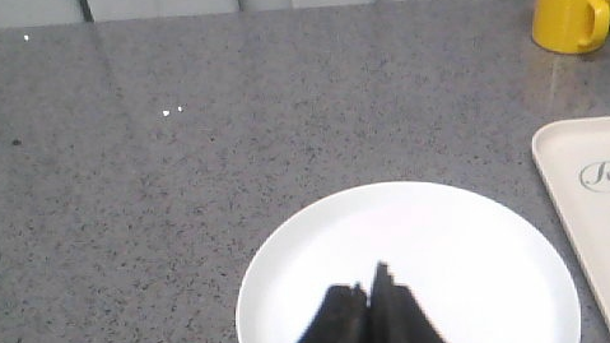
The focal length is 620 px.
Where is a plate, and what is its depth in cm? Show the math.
Position in the image: (493, 288)
Endpoints: (247, 269), (578, 315)
Size in pixels = sqrt((578 - 247)^2 + (315 - 269)^2) = 334 px
True size ≈ 18.5 cm
Distance = focal length * true size / size in pixels = 620 * 18.5 / 334 = 34.3 cm
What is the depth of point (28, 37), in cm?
64.0
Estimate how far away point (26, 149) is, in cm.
49.3
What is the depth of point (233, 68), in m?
0.581
